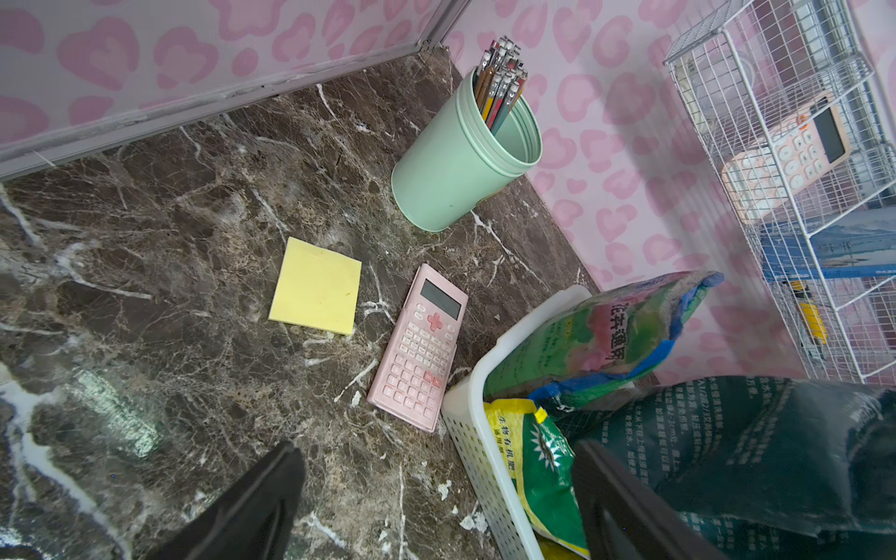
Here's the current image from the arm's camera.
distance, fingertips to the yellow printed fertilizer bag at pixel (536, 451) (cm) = 20.0
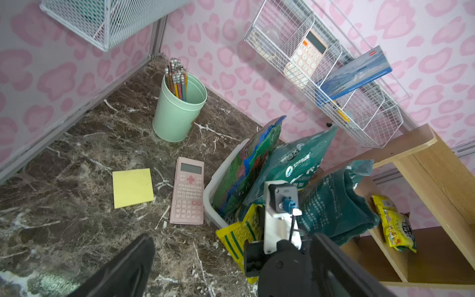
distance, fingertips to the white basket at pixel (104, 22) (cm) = 29.2
